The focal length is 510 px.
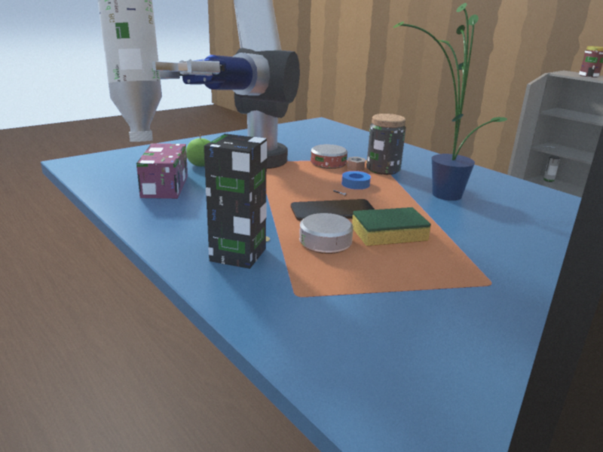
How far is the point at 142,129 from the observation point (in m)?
0.689

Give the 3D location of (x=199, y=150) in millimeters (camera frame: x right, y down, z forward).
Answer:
(-222, -164, 1107)

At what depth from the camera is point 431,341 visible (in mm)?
605

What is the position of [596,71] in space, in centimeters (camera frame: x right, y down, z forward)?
(138.3, -72.6, 239.2)

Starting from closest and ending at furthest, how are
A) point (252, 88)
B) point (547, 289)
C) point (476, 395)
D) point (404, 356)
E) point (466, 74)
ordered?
point (476, 395)
point (404, 356)
point (547, 289)
point (252, 88)
point (466, 74)

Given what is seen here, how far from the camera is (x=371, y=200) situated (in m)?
1.000

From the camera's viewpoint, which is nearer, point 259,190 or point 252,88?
point 259,190

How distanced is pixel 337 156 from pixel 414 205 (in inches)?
9.61

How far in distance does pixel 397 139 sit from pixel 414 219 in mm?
313

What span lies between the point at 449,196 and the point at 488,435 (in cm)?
60.0

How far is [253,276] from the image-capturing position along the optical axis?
723 mm

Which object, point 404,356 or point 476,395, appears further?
point 404,356

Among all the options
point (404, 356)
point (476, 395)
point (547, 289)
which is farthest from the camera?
point (547, 289)

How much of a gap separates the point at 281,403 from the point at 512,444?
27.8 cm

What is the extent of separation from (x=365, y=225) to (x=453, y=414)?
0.368m

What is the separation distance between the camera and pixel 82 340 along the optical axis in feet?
6.524

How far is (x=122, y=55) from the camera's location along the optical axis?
647 millimetres

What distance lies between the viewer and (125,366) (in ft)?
6.110

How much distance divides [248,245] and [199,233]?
0.150m

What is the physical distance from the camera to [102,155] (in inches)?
46.91

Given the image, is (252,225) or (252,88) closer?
(252,225)

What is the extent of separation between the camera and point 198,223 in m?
0.877

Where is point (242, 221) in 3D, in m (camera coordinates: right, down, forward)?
(-0.083, -0.007, 0.713)
